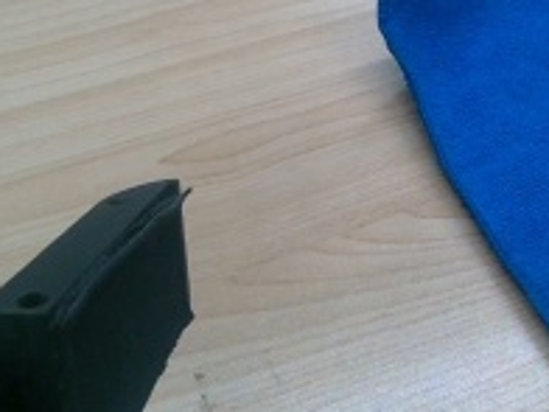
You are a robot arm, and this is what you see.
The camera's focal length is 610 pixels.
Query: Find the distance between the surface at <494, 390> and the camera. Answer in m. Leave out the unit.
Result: 0.172
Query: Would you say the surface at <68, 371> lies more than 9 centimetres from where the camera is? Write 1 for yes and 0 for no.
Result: 0
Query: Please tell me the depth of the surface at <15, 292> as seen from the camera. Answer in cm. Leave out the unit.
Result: 7.0
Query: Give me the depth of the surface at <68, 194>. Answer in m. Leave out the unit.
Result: 0.220
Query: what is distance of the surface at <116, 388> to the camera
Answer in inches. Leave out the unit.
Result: 3.1
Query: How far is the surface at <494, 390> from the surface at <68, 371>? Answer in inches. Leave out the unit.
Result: 5.5
